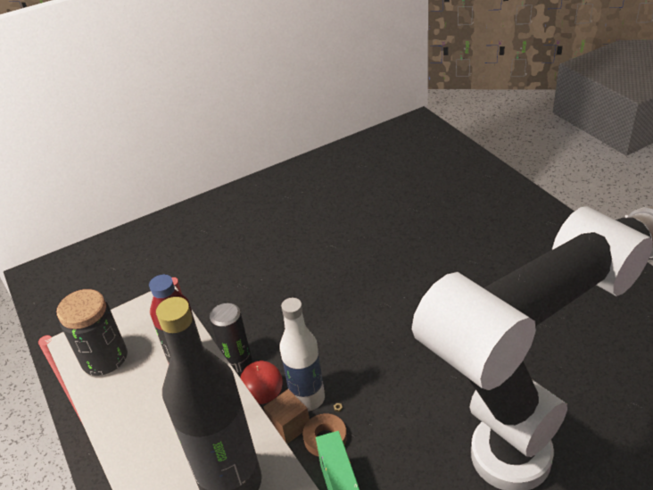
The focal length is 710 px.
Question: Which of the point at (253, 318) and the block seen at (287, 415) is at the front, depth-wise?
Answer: The block seen at (287, 415)

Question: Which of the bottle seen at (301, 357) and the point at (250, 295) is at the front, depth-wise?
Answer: The bottle seen at (301, 357)

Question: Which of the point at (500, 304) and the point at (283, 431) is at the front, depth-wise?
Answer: The point at (500, 304)

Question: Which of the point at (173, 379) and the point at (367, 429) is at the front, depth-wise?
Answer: The point at (173, 379)

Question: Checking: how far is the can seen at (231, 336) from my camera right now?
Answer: About 122.5 centimeters

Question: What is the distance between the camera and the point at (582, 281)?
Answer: About 91.0 centimeters

